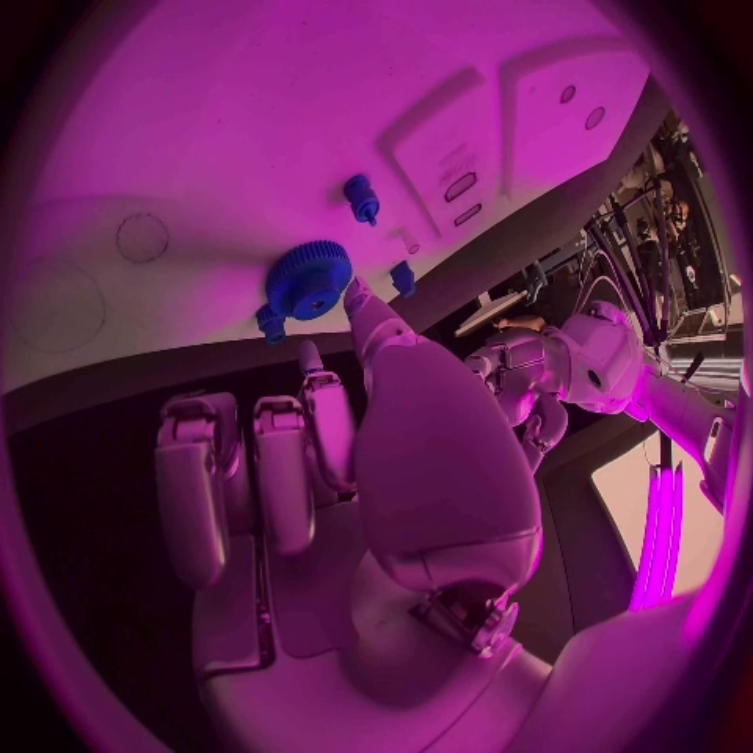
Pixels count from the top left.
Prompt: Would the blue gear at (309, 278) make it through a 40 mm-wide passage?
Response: no

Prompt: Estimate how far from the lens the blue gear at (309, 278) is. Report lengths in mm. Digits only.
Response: 126

